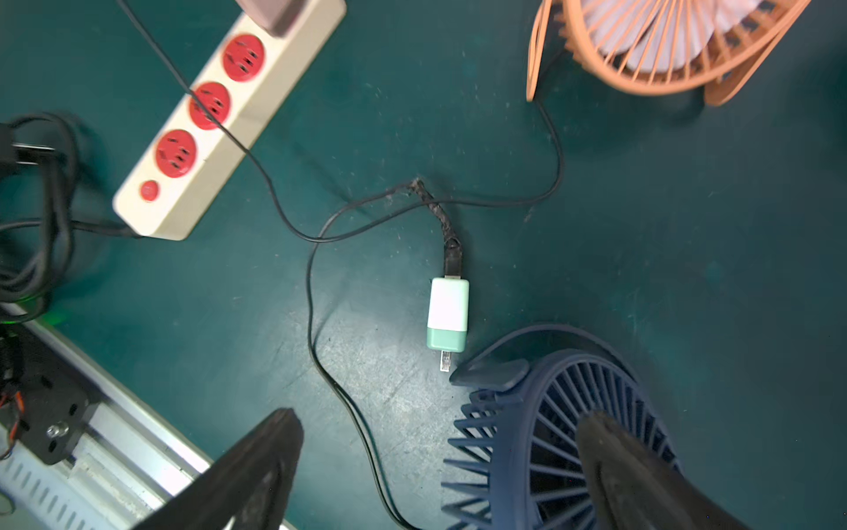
What planar move lines the claw up with the orange desk fan at <657, 47>, no forward motion in centimeters? right 13.8 centimetres; up 11.5 centimetres
how far ahead of the gripper tips is the orange desk fan at <657, 47> along its axis
In centimeters, please. roughly 15.9 centimetres
